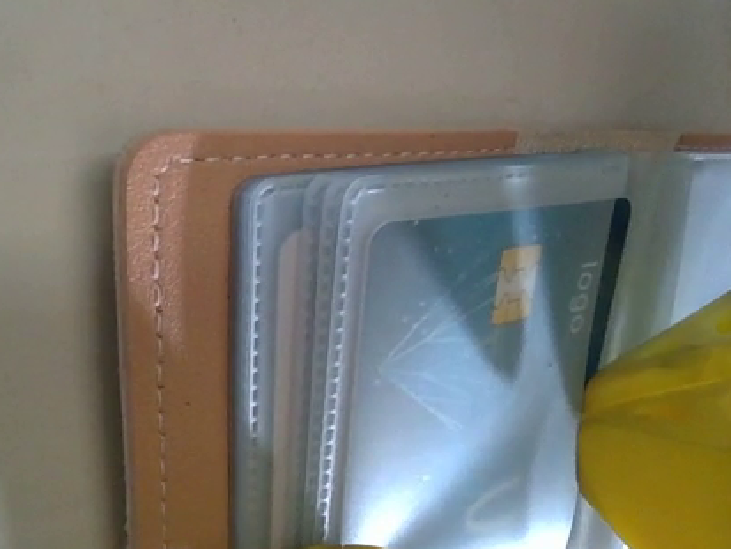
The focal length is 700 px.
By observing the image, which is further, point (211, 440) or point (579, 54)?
point (579, 54)

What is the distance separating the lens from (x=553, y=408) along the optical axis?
0.377 feet

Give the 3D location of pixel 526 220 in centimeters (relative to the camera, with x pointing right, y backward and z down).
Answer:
(2.2, -9.8, -0.7)

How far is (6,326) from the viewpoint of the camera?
0.220 ft

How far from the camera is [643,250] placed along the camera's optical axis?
0.121 meters

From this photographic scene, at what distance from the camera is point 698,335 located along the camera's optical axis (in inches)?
4.57

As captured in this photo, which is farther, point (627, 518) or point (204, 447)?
point (627, 518)

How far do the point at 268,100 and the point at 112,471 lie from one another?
1.82 inches

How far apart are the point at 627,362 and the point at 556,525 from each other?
0.033 m

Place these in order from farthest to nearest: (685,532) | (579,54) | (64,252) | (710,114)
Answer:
1. (710,114)
2. (579,54)
3. (685,532)
4. (64,252)

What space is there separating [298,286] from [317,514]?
3.0 cm

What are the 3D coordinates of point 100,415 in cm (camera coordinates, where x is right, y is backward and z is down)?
(-3.0, -7.6, 1.6)

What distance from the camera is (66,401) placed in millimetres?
73

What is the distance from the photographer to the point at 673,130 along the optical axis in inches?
5.25

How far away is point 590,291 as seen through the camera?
0.113 meters

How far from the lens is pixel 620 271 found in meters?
0.118

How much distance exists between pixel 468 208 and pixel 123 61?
0.044 m

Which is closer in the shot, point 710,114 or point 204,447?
point 204,447

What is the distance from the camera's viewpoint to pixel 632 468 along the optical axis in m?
0.096

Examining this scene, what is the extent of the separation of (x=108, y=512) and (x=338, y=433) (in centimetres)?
2.9

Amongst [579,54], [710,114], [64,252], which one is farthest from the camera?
[710,114]

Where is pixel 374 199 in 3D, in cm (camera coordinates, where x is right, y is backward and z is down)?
(0.1, -7.9, -0.8)

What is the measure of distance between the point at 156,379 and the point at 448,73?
5.5 centimetres
